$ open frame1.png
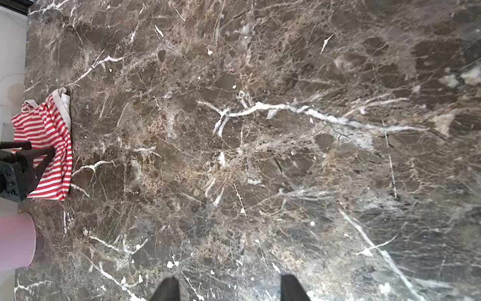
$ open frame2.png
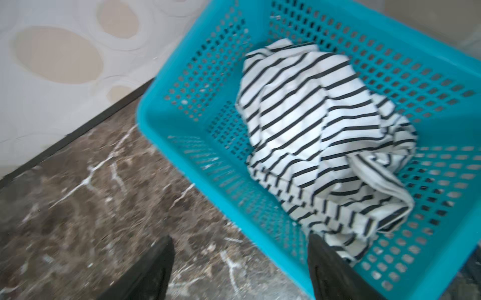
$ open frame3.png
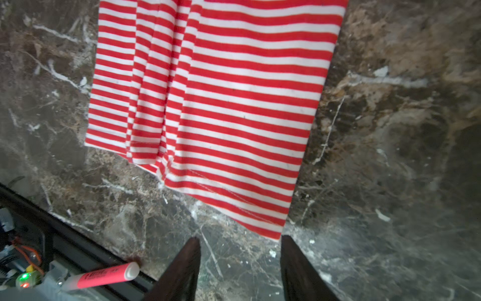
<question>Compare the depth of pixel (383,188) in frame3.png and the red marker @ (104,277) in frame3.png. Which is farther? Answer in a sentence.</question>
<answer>Seen from the camera, of pixel (383,188) in frame3.png and the red marker @ (104,277) in frame3.png the further one is the red marker @ (104,277) in frame3.png.</answer>
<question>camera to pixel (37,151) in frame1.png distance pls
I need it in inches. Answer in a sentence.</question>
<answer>Pixel (37,151) in frame1.png is at a depth of 17.0 inches.</answer>
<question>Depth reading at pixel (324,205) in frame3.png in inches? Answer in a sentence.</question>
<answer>The distance from the camera to pixel (324,205) in frame3.png is 4.8 inches.</answer>
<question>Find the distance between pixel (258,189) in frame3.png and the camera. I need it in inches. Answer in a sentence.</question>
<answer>Along the camera's viewing axis, pixel (258,189) in frame3.png is 5.1 inches out.</answer>
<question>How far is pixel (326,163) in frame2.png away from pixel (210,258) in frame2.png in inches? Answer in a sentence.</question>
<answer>The vector from pixel (326,163) in frame2.png to pixel (210,258) in frame2.png has a length of 9.3 inches.</answer>
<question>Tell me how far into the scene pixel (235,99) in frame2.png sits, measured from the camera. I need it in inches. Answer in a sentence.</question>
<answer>The camera's distance to pixel (235,99) in frame2.png comes out to 11.9 inches.</answer>
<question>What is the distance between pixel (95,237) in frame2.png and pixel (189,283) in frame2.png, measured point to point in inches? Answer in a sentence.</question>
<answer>From pixel (95,237) in frame2.png to pixel (189,283) in frame2.png it is 8.1 inches.</answer>
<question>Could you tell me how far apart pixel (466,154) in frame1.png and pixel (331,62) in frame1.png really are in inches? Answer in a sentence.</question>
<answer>The vector from pixel (466,154) in frame1.png to pixel (331,62) in frame1.png has a length of 4.6 inches.</answer>
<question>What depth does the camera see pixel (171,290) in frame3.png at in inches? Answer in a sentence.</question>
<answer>The image puts pixel (171,290) in frame3.png at a depth of 2.4 inches.</answer>
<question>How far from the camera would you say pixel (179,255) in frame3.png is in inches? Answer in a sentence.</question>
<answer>The camera sees pixel (179,255) in frame3.png at a depth of 3.1 inches.</answer>
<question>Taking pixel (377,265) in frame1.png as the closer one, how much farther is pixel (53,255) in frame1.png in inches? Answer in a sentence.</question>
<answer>Pixel (53,255) in frame1.png is farther from the camera than pixel (377,265) in frame1.png by 10.8 inches.</answer>
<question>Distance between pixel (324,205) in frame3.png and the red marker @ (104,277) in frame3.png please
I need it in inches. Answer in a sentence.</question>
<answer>The distance separating pixel (324,205) in frame3.png and the red marker @ (104,277) in frame3.png is roughly 9.6 inches.</answer>
